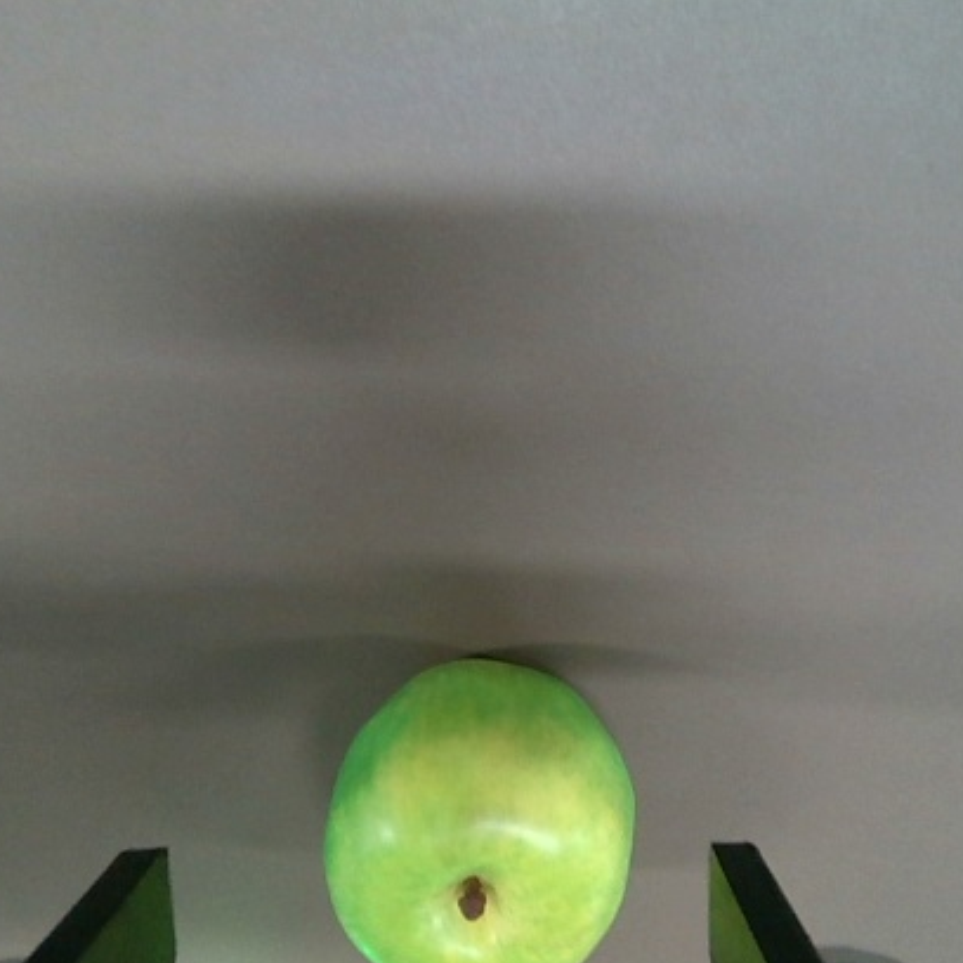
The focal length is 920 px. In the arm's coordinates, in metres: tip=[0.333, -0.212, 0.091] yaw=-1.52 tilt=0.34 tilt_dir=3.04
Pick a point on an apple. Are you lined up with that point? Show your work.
Apple: pixel (482, 822)
Spot straight below the gripper: (476, 592)
Error right in the picture ≈ 0.006 m
Error up in the picture ≈ -0.026 m
Picture right, in the arm's axes = (cos(yaw), sin(yaw)) = (cos(-1.52), sin(-1.52)) = (0.051, -0.999)
Picture up, in the arm's axes = (-sin(yaw), cos(yaw)) = (0.999, 0.051)
Move = error right · picture right + error up · picture up = 0.006 · (0.051, -0.999) + (-0.026) · (0.999, 0.051) = (-0.026, -0.007) m
Goal = tip + move = (0.333, -0.212) + (-0.026, -0.007) = (0.307, -0.219) m
Distance to move = √((-0.026)² + (-0.007)²) = 0.027 m
Lined up (within 0.02 m)? 0.027 ≥ 0.02, so no
